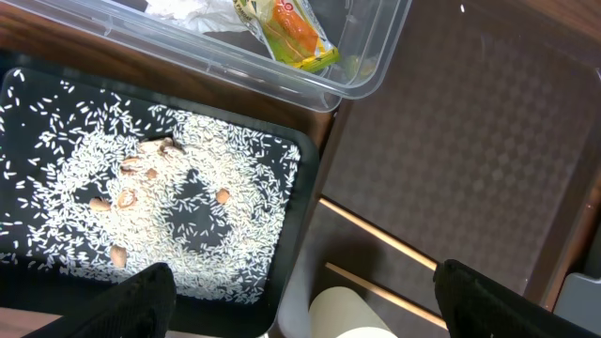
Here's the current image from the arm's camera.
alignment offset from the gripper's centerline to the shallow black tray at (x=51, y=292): 21.3 centimetres to the left; 13.4 centimetres down
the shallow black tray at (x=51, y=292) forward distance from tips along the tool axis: 11.3 centimetres
